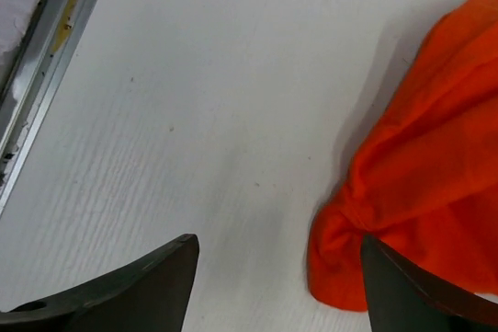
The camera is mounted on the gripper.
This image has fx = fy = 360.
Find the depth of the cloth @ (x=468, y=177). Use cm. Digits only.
21.1
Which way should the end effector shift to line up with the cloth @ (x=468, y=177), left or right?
right
